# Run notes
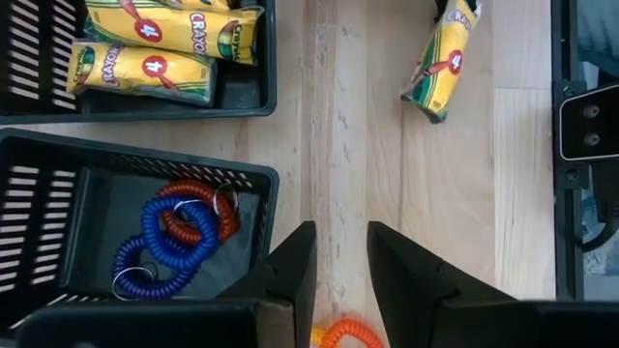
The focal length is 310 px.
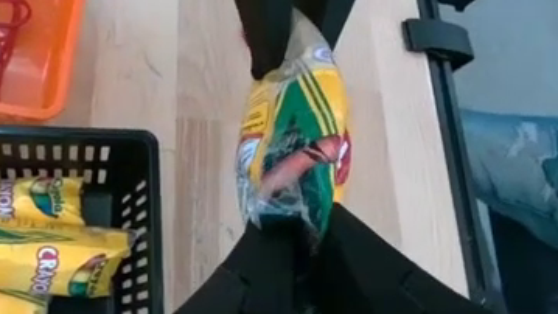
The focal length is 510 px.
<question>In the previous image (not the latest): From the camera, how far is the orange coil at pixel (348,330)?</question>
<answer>0.210 metres</answer>
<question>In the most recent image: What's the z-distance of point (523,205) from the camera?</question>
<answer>0.711 metres</answer>
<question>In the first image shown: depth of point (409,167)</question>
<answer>0.224 metres</answer>
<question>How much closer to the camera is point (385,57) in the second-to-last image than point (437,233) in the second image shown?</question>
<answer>0.102 metres</answer>
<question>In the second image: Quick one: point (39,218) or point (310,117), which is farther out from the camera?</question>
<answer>point (39,218)</answer>
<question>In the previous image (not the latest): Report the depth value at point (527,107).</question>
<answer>0.228 metres</answer>
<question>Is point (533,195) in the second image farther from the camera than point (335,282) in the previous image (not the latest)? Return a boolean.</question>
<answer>true</answer>
